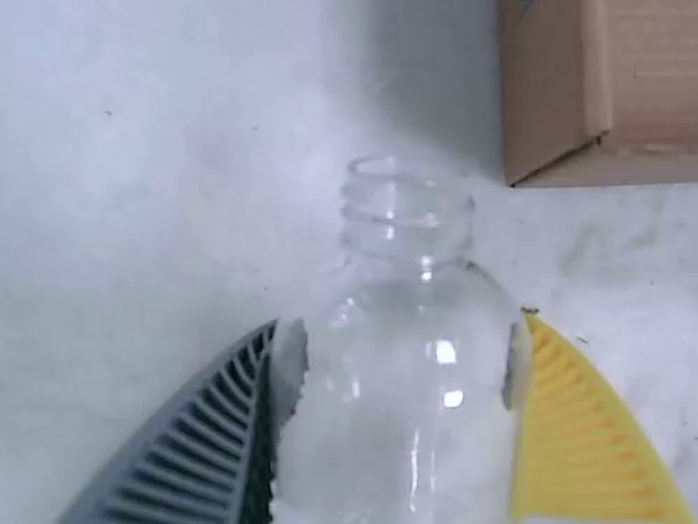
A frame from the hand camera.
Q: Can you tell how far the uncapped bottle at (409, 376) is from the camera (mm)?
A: Approximately 129 mm
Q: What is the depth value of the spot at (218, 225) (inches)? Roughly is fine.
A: Approximately 6 in
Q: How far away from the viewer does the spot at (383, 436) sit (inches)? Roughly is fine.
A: Approximately 5 in
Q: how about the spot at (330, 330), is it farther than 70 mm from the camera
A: Yep
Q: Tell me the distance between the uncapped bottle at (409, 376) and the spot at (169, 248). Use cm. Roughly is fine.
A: Approximately 7 cm
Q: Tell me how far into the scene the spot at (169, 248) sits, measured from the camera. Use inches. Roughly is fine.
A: Approximately 6 in
